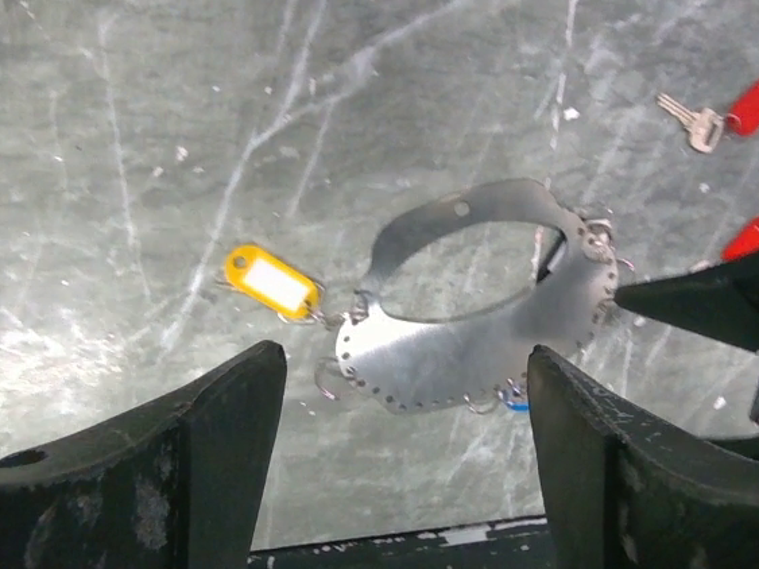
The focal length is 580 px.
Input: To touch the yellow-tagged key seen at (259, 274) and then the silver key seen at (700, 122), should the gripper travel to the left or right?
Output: right
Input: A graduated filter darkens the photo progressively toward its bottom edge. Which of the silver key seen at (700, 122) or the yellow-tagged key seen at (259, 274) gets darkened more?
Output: the yellow-tagged key
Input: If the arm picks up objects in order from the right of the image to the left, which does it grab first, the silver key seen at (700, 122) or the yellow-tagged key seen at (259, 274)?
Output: the silver key
